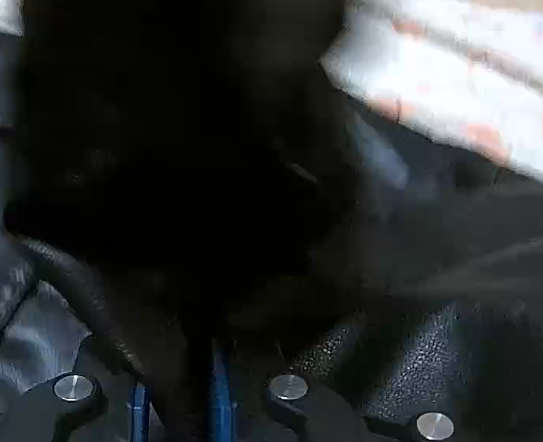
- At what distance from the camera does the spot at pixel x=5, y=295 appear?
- About 163 mm.
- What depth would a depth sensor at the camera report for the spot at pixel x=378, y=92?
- About 321 mm.
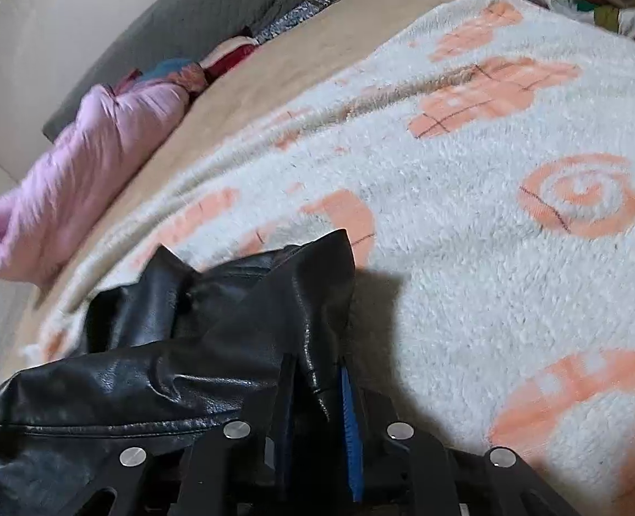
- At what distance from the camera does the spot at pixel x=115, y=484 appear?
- About 50 mm.
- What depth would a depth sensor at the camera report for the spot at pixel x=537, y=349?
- About 102 mm.
